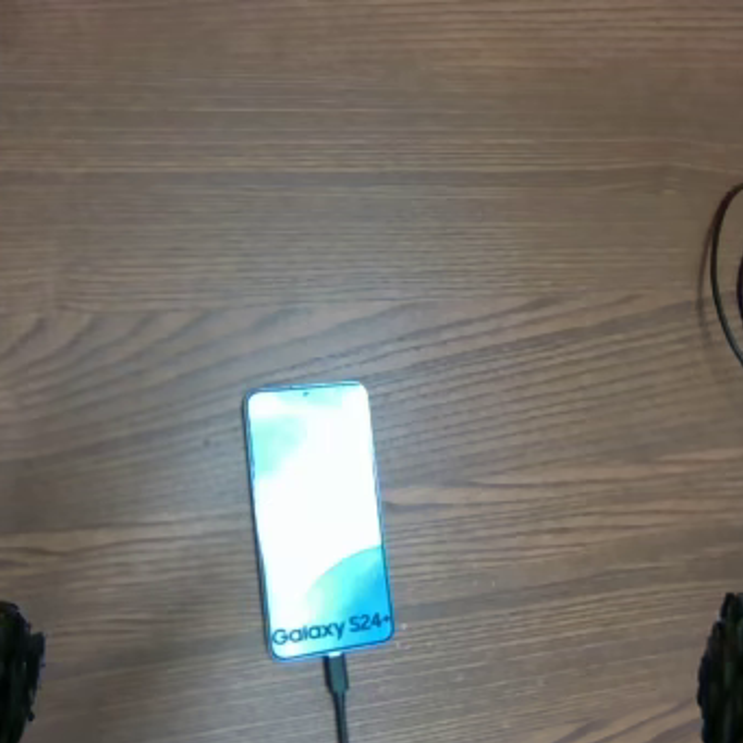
Query: How far into the scene is the phone, counting from the camera, in cm? Answer in JSON.
Result: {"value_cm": 42.4}
Query: Looking at the image, is the phone situated on the gripper's left or right? Answer in JSON.
Result: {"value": "left"}
